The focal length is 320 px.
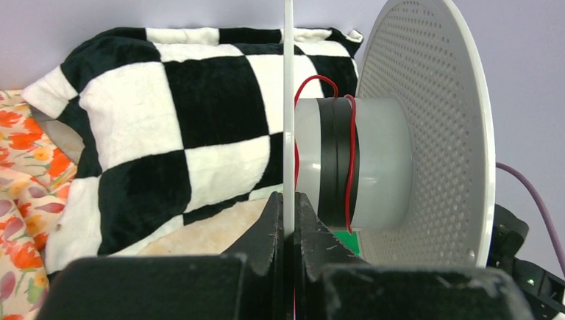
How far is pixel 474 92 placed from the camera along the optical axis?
109 millimetres

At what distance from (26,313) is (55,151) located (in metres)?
0.270

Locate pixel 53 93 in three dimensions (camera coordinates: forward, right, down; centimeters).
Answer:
(51.3, -36.8, -10.6)

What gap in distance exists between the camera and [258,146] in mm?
555

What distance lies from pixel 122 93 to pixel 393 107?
44.0 cm

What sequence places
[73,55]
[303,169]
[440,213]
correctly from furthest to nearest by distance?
[73,55]
[303,169]
[440,213]

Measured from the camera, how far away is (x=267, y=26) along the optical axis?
691mm

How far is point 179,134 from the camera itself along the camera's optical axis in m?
0.486

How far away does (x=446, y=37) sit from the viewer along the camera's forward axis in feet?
0.413

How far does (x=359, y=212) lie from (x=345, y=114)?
0.052m

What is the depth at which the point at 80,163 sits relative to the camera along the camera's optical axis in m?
0.537

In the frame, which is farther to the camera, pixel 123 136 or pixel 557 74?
pixel 557 74

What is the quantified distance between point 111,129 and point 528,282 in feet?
2.067

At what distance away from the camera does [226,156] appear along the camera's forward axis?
0.519 metres

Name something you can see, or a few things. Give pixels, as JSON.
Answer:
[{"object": "red cable", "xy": [352, 162]}]

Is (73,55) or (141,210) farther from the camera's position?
(73,55)

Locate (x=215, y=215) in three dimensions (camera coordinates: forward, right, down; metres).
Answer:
(0.637, -0.132, 0.111)

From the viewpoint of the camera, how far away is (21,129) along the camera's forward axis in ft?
1.796
